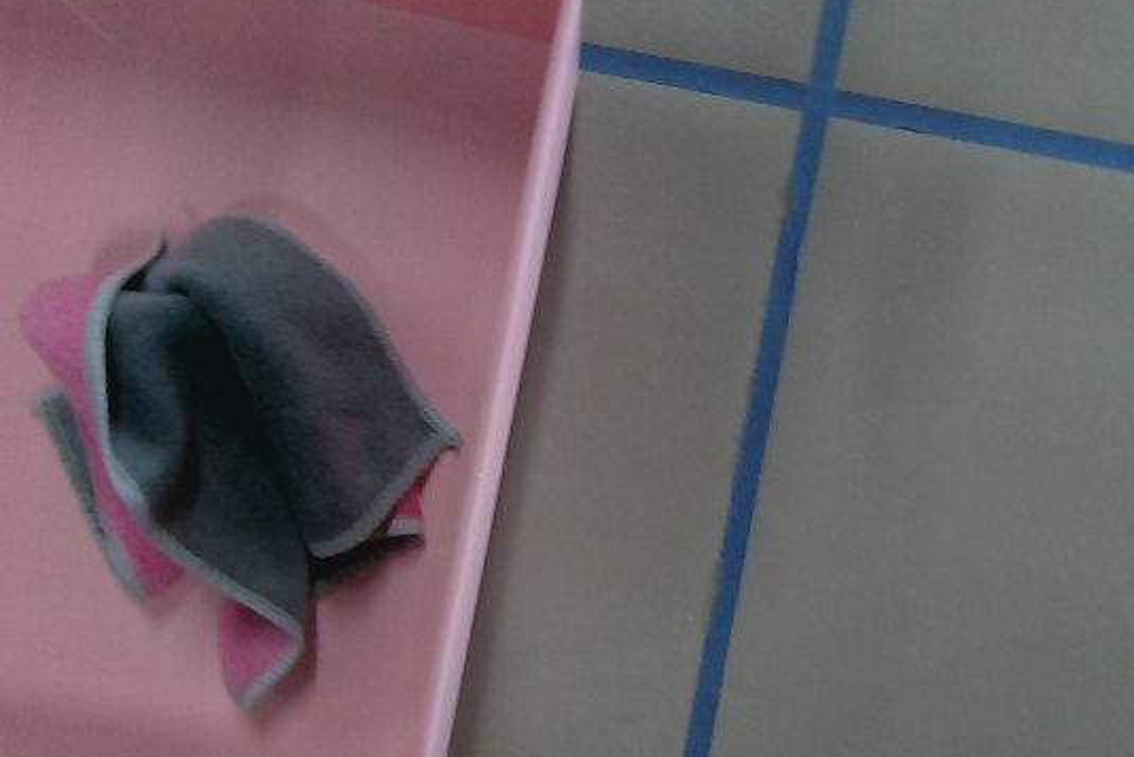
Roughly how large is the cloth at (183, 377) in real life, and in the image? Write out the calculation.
Real size ~ 13.4 cm
Edge pixels: (86, 276), (364, 565)
Size in the image = sqrt((364 - 86)**2 + (565 - 276)**2) = 401 px
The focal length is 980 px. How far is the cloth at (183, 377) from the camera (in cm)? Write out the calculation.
Distance = focal length * real size / size in the image = 980 * 13.4 / 401 = 32.7 cm
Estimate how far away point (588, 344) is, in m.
0.38
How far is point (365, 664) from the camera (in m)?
0.38
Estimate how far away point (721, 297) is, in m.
0.38
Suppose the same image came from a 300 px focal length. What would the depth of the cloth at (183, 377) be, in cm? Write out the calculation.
Distance = focal length * real size / size in the image = 300 * 13.4 / 401 = 10.0 cm
